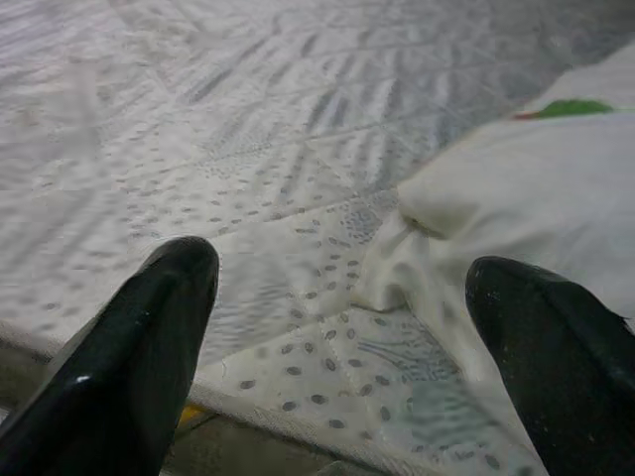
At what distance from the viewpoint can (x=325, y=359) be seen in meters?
0.244

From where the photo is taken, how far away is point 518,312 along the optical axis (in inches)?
3.19

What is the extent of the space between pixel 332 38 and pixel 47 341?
55.6 cm

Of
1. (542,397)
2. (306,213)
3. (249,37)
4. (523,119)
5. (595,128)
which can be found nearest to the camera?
(542,397)

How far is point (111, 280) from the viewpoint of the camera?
0.893 feet

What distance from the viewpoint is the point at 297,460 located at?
0.702ft

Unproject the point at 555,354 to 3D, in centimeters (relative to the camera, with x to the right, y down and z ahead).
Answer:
(4.1, 2.0, 7.0)

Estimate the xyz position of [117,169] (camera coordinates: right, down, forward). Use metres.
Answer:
(-0.180, -0.061, 0.356)

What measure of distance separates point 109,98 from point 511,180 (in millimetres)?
425

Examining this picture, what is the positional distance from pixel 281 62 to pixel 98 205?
0.324 metres

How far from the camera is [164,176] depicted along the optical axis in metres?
0.354

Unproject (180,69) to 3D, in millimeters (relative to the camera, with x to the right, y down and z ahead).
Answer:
(-176, -210, 503)

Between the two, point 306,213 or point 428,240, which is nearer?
point 428,240

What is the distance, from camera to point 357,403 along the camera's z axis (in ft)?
0.746

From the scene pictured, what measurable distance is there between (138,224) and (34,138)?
172mm

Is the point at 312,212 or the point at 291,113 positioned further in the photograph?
the point at 291,113

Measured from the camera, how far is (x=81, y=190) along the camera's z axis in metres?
0.333

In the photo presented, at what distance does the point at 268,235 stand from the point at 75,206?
157 mm

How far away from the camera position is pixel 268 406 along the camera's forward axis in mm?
223

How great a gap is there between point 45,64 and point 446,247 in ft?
1.748

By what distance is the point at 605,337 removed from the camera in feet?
0.204

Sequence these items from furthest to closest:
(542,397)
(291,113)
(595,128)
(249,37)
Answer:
(249,37) > (291,113) > (595,128) > (542,397)

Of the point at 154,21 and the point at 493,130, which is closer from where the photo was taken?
the point at 493,130
